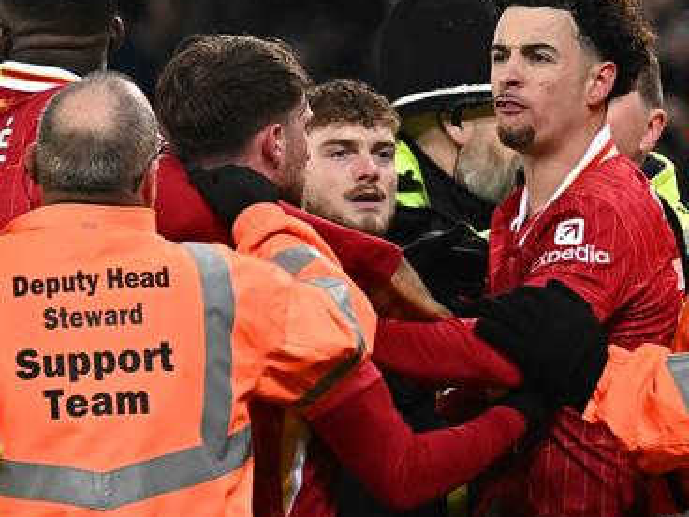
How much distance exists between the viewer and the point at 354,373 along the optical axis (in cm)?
957

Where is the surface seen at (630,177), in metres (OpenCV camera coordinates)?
(0.74, -0.21, 10.84)

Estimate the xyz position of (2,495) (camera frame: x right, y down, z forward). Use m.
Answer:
(-0.73, 0.51, 9.03)

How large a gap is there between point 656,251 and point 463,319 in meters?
0.53

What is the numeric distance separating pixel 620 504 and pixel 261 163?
1338 millimetres

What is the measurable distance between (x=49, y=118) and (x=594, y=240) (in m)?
1.77

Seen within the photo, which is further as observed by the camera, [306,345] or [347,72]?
[347,72]

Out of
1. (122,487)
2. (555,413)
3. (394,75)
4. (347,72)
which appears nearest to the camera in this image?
(122,487)

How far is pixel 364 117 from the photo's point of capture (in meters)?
12.2

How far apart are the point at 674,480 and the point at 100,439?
1.77 meters

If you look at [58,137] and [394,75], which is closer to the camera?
[58,137]

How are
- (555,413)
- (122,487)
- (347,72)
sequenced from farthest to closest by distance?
(347,72), (555,413), (122,487)

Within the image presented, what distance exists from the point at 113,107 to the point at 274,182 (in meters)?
1.03

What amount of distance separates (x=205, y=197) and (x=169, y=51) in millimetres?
20880

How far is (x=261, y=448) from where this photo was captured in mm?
9885

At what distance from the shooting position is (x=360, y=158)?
1205 centimetres

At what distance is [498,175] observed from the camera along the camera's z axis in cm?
1307

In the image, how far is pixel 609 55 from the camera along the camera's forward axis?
1115 centimetres

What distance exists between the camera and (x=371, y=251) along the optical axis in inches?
405

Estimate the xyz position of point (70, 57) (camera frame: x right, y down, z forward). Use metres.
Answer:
(-0.74, -0.54, 11.33)

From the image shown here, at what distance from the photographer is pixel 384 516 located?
11.7 m

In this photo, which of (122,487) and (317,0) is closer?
(122,487)

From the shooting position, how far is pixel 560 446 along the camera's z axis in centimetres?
1060
